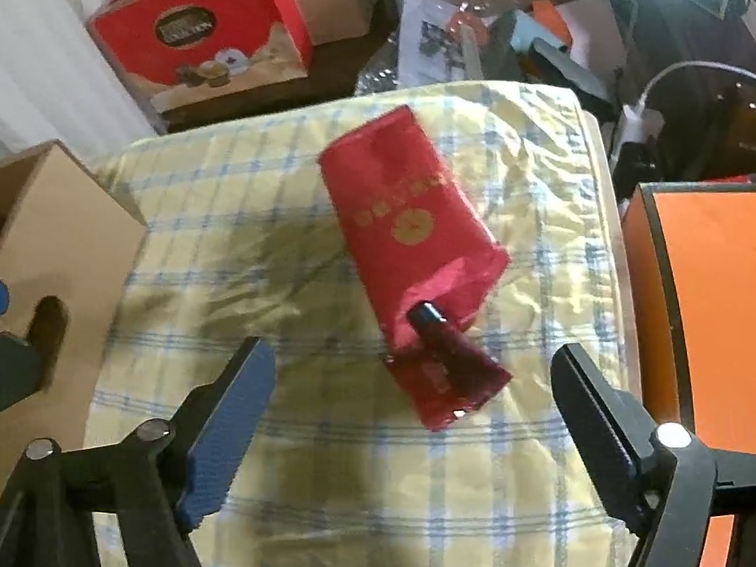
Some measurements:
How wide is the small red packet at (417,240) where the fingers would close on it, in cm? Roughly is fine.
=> 7cm.
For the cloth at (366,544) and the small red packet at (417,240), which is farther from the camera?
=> The small red packet.
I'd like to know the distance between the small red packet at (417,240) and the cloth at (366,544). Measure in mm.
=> 163mm.
